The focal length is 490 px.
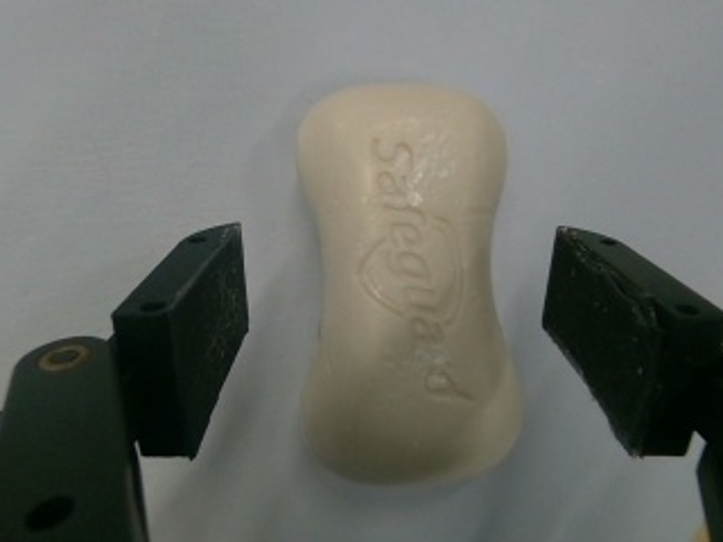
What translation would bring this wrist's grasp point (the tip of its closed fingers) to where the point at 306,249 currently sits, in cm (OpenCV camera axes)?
(-2.1, -0.1, 2.7)

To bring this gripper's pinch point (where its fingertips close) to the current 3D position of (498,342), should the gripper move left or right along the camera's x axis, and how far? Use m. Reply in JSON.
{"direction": "right", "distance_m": 0.025}

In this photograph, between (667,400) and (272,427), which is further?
(272,427)

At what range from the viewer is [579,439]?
135mm

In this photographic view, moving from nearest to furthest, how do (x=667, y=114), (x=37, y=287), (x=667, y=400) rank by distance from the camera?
(x=667, y=400)
(x=37, y=287)
(x=667, y=114)

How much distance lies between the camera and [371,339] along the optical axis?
0.342 feet

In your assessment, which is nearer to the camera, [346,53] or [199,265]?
[199,265]

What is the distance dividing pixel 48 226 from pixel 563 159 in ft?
0.47

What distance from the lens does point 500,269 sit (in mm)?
139

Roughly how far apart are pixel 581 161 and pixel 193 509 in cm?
14.4

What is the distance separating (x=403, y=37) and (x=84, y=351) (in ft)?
0.39

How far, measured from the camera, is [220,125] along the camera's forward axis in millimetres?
136

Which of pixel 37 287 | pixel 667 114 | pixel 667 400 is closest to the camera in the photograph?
pixel 667 400

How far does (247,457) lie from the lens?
0.419 ft

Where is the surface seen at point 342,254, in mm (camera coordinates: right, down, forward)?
(-4, -4, 109)

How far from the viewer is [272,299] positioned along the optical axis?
13.3 centimetres

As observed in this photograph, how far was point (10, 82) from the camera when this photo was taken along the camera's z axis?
0.13m

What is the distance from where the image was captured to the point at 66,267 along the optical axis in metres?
0.13

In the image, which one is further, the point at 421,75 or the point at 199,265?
the point at 421,75

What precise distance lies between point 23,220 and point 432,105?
0.11m

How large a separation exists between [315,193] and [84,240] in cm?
6.5

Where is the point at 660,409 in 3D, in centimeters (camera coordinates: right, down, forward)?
(4.7, 2.2, 7.5)

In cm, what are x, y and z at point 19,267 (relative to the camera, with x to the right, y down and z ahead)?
(-8.9, -0.1, 12.8)

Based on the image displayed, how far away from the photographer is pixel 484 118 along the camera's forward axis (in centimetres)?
11.5

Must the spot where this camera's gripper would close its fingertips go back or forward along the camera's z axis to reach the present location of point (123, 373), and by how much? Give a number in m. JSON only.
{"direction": "back", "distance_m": 0.036}

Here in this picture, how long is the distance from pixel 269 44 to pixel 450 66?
53 mm

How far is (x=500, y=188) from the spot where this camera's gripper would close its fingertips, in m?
0.03
